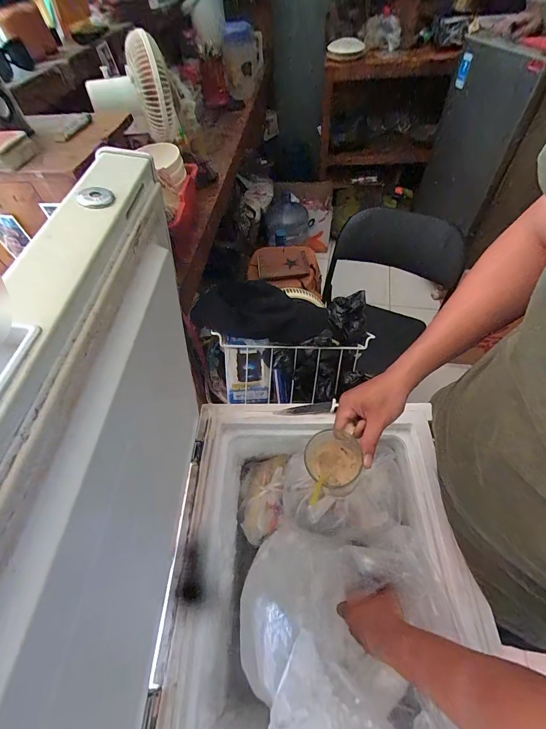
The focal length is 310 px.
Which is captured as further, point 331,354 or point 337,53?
point 337,53

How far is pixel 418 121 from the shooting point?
1658 millimetres

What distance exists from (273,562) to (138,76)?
3.615ft

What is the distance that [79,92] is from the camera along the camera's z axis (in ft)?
2.454

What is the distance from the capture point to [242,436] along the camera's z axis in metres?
0.615

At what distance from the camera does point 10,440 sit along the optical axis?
0.435ft

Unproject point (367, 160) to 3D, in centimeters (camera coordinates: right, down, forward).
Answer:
(63.2, -136.4, 206.6)

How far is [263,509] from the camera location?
23.10 inches

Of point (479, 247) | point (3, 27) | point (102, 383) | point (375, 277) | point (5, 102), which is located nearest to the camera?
point (102, 383)

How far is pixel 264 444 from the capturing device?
0.627 metres

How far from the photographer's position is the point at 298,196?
2009 mm

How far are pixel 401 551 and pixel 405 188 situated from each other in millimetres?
2138

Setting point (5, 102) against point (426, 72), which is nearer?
point (5, 102)

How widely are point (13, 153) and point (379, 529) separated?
74.7 cm

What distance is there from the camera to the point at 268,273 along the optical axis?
47.70 inches

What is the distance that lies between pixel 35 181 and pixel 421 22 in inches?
78.38

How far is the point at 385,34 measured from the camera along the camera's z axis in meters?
1.518

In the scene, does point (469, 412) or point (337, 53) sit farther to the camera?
point (337, 53)

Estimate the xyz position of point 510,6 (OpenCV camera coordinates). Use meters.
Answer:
(1.087, -1.635, 1.408)

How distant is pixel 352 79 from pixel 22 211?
1.796 m

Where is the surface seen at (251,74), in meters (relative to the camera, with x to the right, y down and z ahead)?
(-0.100, -1.320, 1.403)

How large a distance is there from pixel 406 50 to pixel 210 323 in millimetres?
1583

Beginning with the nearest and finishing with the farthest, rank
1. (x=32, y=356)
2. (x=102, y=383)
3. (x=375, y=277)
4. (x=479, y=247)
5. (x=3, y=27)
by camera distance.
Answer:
(x=32, y=356) < (x=102, y=383) < (x=3, y=27) < (x=479, y=247) < (x=375, y=277)
